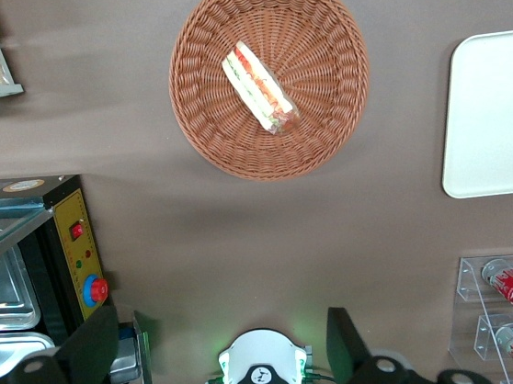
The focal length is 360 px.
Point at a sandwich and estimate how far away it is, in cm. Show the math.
Position in the image: (258, 88)
Endpoints: (242, 99), (273, 76)
Span in the image = sqrt((273 - 242)^2 + (99 - 76)^2) = 39 px
Actual span: about 5.2 cm
Distance from the camera = focal length * actual span / span in the image = 360 * 5.2 / 39 = 48.0 cm
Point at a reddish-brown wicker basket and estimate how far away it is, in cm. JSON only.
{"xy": [212, 129], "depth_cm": 58.7}
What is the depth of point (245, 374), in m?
0.653
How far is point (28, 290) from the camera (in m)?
0.594
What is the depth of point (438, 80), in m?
0.569
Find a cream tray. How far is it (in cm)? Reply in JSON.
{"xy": [497, 111], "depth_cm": 58.1}
